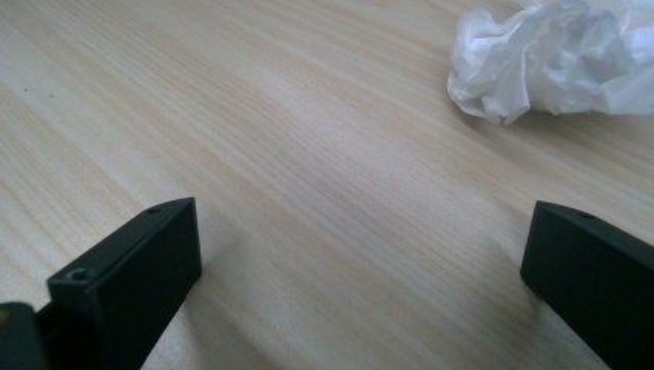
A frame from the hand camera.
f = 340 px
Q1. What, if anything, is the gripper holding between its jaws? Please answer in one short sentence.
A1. The gripper is not holding anything between its jaws.

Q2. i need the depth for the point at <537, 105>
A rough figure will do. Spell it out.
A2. One hundred three millimetres.

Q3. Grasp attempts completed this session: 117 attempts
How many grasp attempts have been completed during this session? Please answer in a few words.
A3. 117 attempts

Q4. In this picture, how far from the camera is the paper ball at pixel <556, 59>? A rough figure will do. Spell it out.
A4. Ninety millimetres.

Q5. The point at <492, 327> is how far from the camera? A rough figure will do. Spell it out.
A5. Ninety-two millimetres.

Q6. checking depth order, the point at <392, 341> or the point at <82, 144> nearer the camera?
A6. The point at <392, 341>.

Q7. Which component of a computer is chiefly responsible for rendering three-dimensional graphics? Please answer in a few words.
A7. The graphics processing unit

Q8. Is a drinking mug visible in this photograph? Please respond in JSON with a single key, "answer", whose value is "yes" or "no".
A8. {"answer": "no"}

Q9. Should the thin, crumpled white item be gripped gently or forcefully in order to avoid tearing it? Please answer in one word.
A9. Gently

